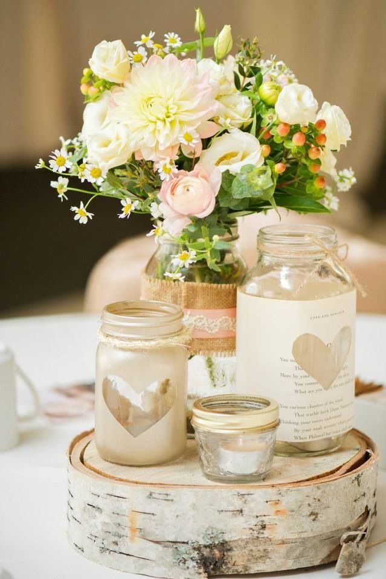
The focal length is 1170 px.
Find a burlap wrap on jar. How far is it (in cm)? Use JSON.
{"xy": [200, 312], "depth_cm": 106.4}
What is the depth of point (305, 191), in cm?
105.4
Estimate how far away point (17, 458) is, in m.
1.176
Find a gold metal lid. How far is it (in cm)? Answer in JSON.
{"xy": [235, 413], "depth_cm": 95.1}
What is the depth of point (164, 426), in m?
0.976
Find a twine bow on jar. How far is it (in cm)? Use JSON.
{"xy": [334, 260], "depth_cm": 101.1}
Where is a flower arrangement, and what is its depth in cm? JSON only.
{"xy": [200, 141], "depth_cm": 101.3}
